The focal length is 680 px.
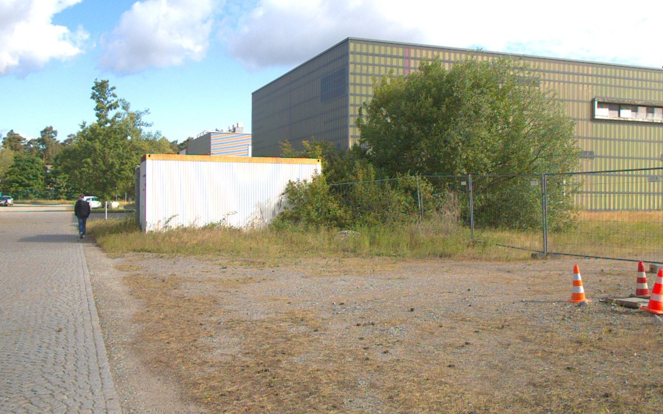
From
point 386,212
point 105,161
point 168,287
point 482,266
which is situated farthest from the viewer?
point 105,161

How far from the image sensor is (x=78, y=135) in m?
72.7

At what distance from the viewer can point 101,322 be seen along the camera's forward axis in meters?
8.23

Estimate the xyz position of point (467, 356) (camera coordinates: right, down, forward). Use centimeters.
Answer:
(131, 138, 656)

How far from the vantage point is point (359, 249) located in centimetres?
1838

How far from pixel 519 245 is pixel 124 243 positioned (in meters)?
11.2

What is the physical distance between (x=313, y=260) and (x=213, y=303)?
252 inches

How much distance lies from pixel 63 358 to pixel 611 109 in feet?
154

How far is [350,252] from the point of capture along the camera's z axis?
1801 cm

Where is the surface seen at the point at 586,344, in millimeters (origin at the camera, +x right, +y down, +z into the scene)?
(2572, 1323, 6818)

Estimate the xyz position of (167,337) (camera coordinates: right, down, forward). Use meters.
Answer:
(-1.78, 1.35, 7.37)

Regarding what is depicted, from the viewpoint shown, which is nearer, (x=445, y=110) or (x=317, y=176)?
(x=317, y=176)

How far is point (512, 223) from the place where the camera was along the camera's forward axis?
2376cm

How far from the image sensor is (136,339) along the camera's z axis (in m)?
7.25

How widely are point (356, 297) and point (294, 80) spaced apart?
40.5m

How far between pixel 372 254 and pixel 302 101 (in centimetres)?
3164

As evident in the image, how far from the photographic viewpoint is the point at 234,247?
1914cm

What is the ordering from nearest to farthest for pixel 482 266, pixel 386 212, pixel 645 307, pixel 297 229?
1. pixel 645 307
2. pixel 482 266
3. pixel 297 229
4. pixel 386 212

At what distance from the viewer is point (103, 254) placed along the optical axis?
18.1m

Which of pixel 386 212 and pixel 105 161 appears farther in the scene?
pixel 105 161

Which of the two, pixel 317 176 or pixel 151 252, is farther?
pixel 317 176

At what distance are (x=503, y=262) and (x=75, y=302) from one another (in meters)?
9.24

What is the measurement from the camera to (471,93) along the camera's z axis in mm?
24899
